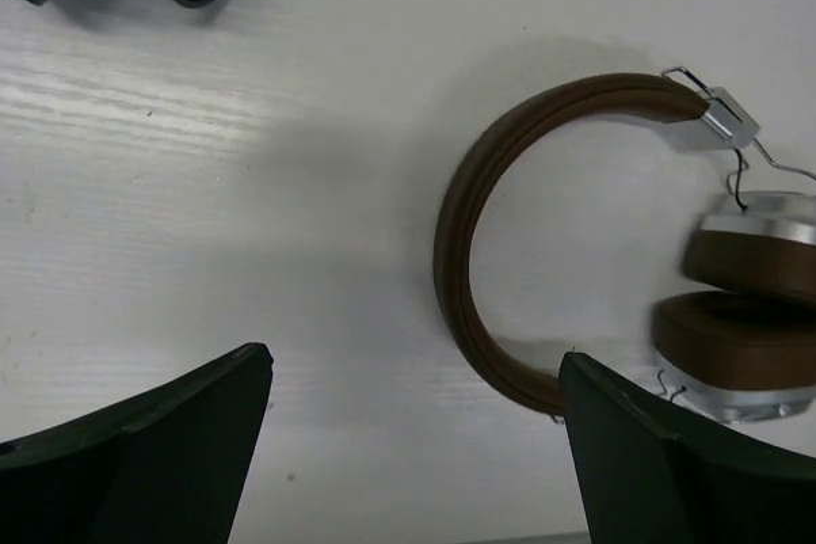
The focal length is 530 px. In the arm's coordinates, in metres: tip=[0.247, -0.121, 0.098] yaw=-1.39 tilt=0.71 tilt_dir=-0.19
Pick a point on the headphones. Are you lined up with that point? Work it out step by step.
Headphones: at (751, 349)
Spot straight below the gripper: (359, 291)
Gap right in the picture ≈ 0.154 m
Gap up in the picture ≈ -0.021 m
Picture right, in the arm's axes = (cos(yaw), sin(yaw)) = (cos(-1.39), sin(-1.39)) = (0.180, -0.984)
Picture up, in the arm's axes = (-sin(yaw), cos(yaw)) = (0.984, 0.180)
Move = gap right × picture right + gap up × picture up = 0.154 × (0.180, -0.984) + (-0.021) × (0.984, 0.180) = (0.007, -0.155) m
Goal = tip + move = (0.247, -0.121) + (0.007, -0.155) = (0.254, -0.276) m
Length of the move = √(0.007² + (-0.155)²) = 0.155 m
Lined up (within 0.02 m)? 0.155 ≥ 0.02, so no
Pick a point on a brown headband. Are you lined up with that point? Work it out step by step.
Brown headband: at (645, 96)
Spot straight below the gripper: (359, 291)
Gap right in the picture ≈ 0.112 m
Gap up in the picture ≈ 0.081 m
Picture right, in the arm's axes = (cos(yaw), sin(yaw)) = (cos(-1.39), sin(-1.39)) = (0.180, -0.984)
Picture up, in the arm's axes = (-sin(yaw), cos(yaw)) = (0.984, 0.180)
Move = gap right × picture right + gap up × picture up = 0.112 × (0.180, -0.984) + 0.081 × (0.984, 0.180) = (0.100, -0.096) m
Goal = tip + move = (0.247, -0.121) + (0.100, -0.096) = (0.347, -0.217) m
Length of the move = √(0.100² + (-0.096)²) = 0.139 m
Lined up (within 0.02 m)? 0.139 ≥ 0.02, so no
